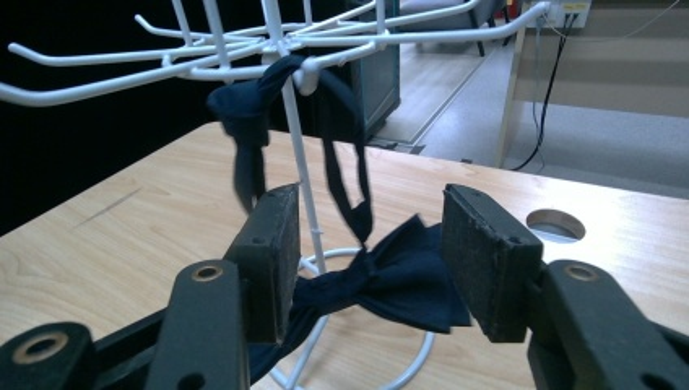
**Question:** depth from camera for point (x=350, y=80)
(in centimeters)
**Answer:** 145 cm

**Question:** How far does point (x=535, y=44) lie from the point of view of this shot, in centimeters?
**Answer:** 120 cm

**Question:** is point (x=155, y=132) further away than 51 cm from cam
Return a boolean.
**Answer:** true

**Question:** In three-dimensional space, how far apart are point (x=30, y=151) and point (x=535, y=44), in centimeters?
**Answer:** 153 cm

